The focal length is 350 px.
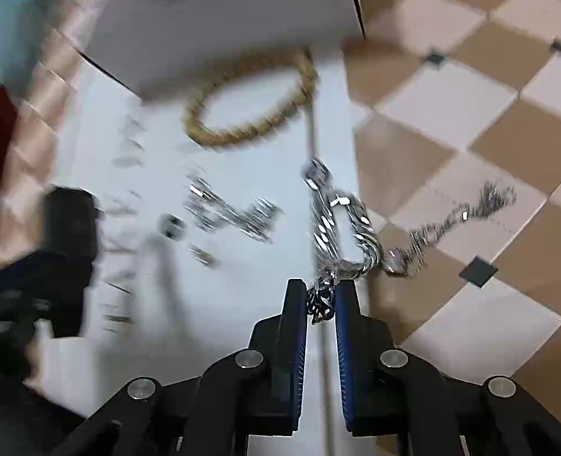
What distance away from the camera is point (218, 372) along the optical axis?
76 millimetres

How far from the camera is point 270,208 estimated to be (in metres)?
0.19

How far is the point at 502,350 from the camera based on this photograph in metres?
0.13

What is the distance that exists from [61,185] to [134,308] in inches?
5.79

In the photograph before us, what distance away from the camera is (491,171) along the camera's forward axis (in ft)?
0.48

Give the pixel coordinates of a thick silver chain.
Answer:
(345, 224)

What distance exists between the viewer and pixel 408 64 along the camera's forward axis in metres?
0.17

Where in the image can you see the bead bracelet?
(254, 103)

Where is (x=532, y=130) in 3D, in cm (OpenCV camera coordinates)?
(12.9, -4.9, 14.1)

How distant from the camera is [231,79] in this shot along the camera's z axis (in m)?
0.22

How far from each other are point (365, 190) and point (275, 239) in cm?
5.3

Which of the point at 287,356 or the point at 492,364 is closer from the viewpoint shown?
the point at 287,356

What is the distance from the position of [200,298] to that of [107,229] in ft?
0.32

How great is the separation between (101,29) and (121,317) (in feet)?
0.66

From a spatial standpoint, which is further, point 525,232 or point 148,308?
point 148,308

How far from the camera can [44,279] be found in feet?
0.42

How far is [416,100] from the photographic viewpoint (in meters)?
0.17

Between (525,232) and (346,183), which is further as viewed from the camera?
(346,183)

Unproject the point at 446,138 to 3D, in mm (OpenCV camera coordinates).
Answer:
(84, -45, 159)
